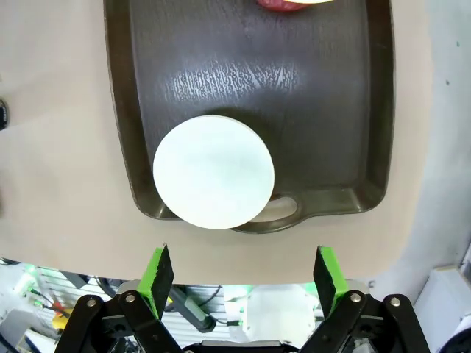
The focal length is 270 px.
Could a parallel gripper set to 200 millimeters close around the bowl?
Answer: yes
